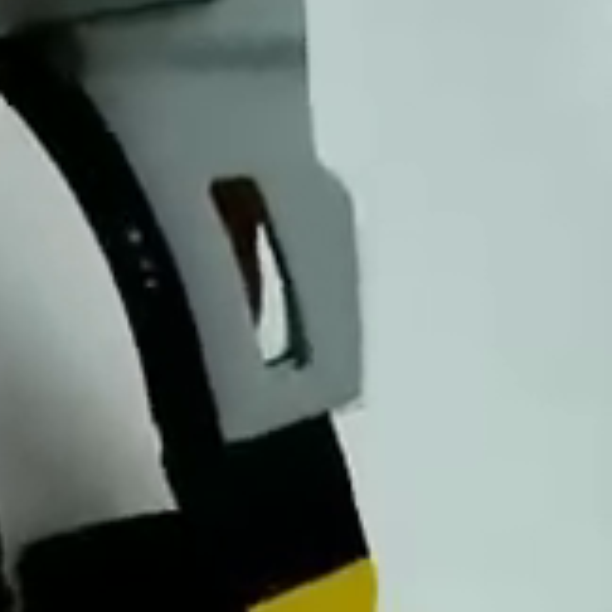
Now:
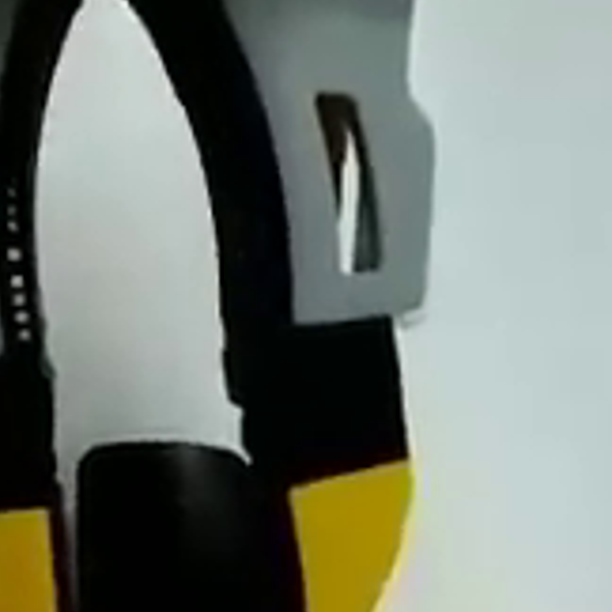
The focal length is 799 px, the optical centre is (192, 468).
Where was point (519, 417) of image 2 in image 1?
[435, 389]
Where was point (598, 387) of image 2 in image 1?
[514, 329]
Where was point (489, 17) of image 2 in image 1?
out of view
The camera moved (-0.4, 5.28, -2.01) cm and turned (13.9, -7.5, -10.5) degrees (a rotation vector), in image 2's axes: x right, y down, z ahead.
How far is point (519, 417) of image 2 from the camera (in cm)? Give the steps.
Same point in image 1: (435, 389)
Lens distortion: too large to triangulate
Depth by eye ≈ 20.1 cm
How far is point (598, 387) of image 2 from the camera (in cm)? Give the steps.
Same point in image 1: (514, 329)
Lens distortion: too large to triangulate
Depth by eye ≈ 21.1 cm
